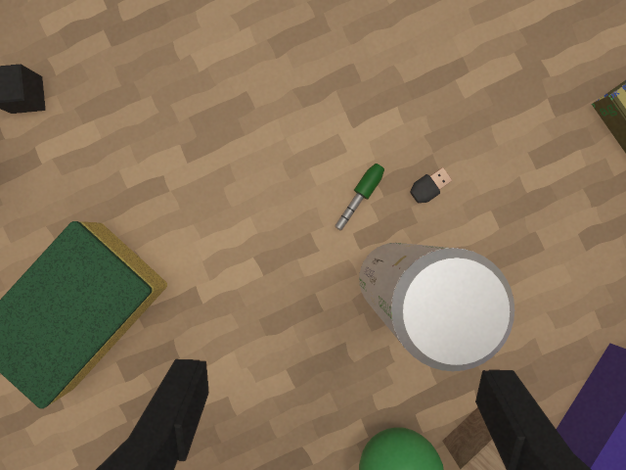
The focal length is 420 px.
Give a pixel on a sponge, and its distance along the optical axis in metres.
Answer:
(71, 310), 0.274 metres

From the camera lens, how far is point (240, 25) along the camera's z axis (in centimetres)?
31.0

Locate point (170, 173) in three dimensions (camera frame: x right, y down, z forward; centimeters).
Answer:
(-10.5, -4.5, 31.0)

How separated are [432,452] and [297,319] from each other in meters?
0.125

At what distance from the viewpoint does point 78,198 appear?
310 millimetres

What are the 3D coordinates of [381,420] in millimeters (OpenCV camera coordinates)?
(51, 137, 310)

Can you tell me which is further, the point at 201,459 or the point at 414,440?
the point at 201,459

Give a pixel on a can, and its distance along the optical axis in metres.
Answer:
[439,303], 0.176 metres

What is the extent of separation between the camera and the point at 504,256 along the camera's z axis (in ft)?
1.017

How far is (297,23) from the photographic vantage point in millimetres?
310

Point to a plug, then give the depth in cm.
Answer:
(362, 193), 29.7 cm

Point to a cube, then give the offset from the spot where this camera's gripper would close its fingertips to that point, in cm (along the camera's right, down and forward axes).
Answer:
(473, 445), offset (9.8, 9.4, 14.8)

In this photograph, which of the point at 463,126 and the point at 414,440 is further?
the point at 463,126

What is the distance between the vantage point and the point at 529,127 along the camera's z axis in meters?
0.310

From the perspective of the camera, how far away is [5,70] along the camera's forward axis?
28.4cm

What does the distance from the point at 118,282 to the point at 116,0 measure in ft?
0.684

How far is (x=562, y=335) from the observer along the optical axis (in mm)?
310

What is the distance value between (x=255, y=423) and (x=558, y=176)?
0.950 ft

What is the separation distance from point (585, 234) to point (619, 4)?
172 millimetres

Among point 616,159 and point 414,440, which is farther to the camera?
point 616,159

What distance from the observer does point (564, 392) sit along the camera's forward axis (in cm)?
31.0

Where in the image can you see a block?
[600,414]
